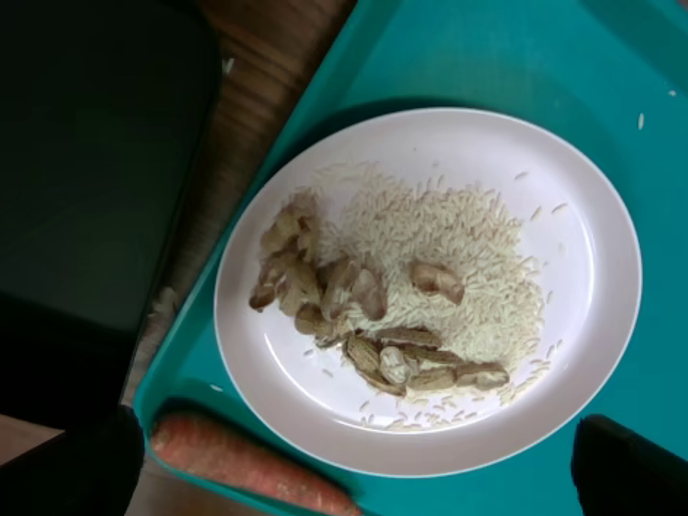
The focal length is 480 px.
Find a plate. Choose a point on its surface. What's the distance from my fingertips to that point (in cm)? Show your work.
Where the fingertips would meet: pixel (354, 433), depth ≈ 9.5 cm
Plate: pixel (463, 146), depth ≈ 19.1 cm
Forward = object depth - fingertip depth = 19.1 - 9.5 = 9.6 cm
Right of the fingertips ≈ 4.3 cm
Down from the fingertips ≈ -8.1 cm
Total distance = sqrt(forward^2 + right^2 + down^2) = sqrt(9.6^2 + 4.3^2 + (-8.1)^2) = 13.3 cm
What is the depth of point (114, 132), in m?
0.19
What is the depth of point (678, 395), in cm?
25.8
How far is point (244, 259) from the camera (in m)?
0.20
